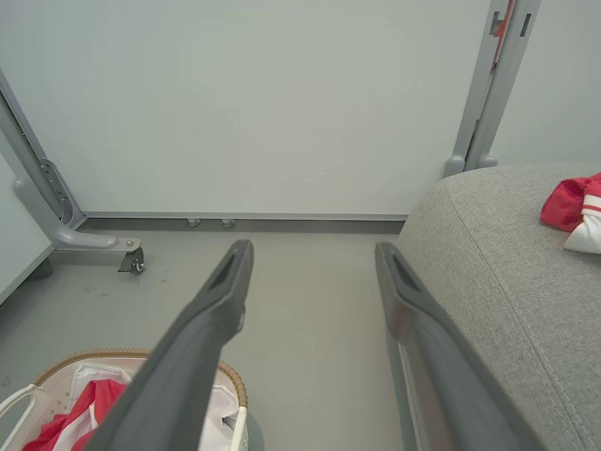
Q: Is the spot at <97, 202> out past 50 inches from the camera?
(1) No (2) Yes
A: (1)
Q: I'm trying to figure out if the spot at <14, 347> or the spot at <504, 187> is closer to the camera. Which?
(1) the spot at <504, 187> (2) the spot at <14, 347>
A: (1)
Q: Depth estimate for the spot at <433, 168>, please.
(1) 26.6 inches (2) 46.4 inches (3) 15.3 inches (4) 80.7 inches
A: (1)
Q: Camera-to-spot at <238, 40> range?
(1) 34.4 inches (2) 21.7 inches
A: (2)
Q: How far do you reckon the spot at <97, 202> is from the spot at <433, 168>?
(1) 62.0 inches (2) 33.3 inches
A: (2)
